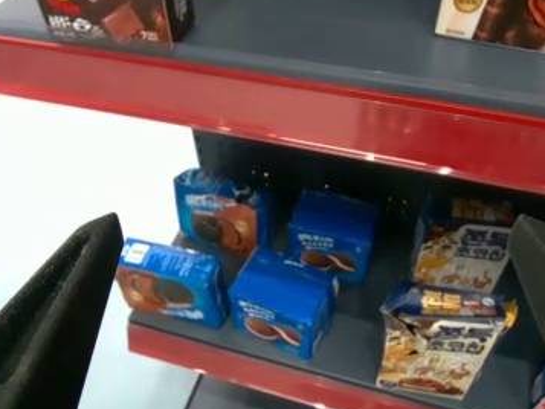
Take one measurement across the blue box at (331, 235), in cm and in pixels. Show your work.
Physical size: about 10.9 cm
Edge pixels: (290, 225), (371, 245)
Size in the image = sqrt((371 - 290)^2 + (245 - 225)^2) = 83 px
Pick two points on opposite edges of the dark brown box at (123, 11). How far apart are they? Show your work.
Physical size: about 9.6 cm
Edge pixels: (43, 11), (193, 11)
Size in the image = 193 - 43 = 150 px
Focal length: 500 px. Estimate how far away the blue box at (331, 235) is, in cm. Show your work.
Distance from the camera = focal length * physical size / size in the image = 500 * 10.9 / 83 = 65.7 cm
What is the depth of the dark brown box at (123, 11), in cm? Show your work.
Distance from the camera = focal length * physical size / size in the image = 500 * 9.6 / 150 = 32.0 cm
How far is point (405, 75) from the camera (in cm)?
28.8
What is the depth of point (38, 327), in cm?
9.0
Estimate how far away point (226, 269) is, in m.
0.700
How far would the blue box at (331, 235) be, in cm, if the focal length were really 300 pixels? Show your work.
Distance from the camera = focal length * physical size / size in the image = 300 * 10.9 / 83 = 39.4 cm
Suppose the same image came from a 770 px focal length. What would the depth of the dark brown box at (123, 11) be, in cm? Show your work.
Distance from the camera = focal length * physical size / size in the image = 770 * 9.6 / 150 = 49.3 cm
